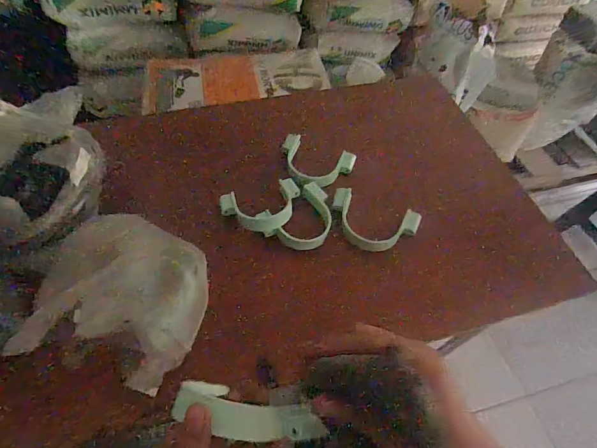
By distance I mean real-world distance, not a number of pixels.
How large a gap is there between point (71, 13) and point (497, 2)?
141.7cm

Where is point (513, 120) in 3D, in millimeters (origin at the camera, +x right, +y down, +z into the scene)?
(876, -423, 1527)

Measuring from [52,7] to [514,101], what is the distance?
1672mm

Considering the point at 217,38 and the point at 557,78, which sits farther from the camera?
the point at 557,78

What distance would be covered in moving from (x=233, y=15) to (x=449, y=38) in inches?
25.25

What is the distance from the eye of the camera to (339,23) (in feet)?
4.014

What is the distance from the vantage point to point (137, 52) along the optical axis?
3.819ft

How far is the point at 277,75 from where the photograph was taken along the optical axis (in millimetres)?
1010

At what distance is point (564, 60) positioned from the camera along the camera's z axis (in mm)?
1287

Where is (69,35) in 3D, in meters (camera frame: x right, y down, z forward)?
(-0.656, -0.540, 1.073)

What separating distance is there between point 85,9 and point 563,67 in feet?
5.030

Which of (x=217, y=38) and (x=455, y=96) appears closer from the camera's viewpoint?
(x=455, y=96)

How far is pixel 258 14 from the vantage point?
1177 mm

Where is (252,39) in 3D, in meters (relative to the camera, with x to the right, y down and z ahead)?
(-0.146, -0.590, 1.197)

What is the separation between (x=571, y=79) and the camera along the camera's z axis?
4.292 feet

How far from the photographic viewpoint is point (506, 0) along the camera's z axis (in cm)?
137.0

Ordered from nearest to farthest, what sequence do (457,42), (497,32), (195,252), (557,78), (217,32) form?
(195,252) → (457,42) → (217,32) → (557,78) → (497,32)

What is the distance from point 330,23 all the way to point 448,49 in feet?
1.345

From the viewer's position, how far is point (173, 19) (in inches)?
44.46

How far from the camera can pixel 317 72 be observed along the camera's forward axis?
104.0cm

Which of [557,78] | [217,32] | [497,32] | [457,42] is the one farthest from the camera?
[497,32]

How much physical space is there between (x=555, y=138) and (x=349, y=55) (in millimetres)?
980

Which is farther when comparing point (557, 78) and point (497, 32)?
point (497, 32)
